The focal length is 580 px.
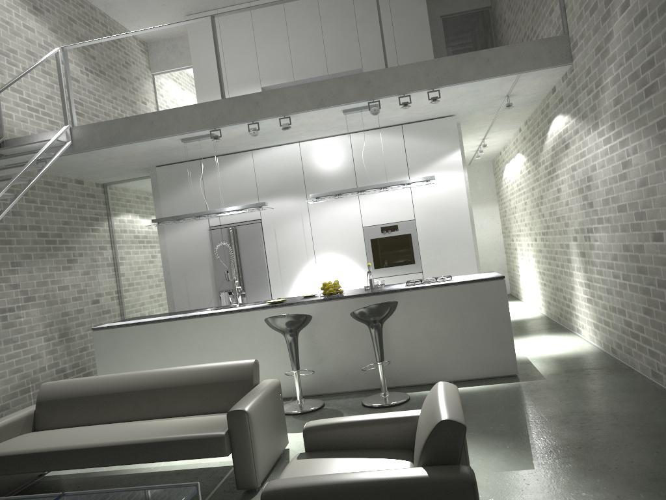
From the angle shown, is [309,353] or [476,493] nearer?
[476,493]

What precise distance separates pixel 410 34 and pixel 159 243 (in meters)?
5.36

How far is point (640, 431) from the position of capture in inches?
148

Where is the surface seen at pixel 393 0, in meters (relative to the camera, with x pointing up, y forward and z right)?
(4.20, 9.71, 1.02)

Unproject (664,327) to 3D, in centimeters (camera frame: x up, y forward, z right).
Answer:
(-59, 443, 255)

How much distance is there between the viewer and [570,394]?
4.75 metres

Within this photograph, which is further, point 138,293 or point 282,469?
point 138,293

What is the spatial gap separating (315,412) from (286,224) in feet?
10.5

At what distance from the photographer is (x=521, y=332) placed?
7934mm

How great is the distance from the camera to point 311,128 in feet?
23.6

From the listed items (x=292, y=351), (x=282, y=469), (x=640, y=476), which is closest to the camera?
(x=640, y=476)

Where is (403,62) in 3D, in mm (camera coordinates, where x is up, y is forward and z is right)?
(3145, 9700, 1187)

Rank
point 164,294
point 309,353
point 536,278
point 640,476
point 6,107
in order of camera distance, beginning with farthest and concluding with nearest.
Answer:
point 536,278 → point 164,294 → point 6,107 → point 309,353 → point 640,476

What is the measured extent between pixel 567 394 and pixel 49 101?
7.38m

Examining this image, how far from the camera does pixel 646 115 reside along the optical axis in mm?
4220

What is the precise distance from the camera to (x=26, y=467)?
12.4 feet

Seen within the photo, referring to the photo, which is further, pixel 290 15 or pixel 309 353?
pixel 290 15

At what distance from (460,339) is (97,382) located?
3309 millimetres

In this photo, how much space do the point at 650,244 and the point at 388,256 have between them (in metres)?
3.61

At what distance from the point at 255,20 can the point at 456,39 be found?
3592 mm

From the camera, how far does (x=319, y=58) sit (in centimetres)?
993

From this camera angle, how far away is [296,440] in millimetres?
4551

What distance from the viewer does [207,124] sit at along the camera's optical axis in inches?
255
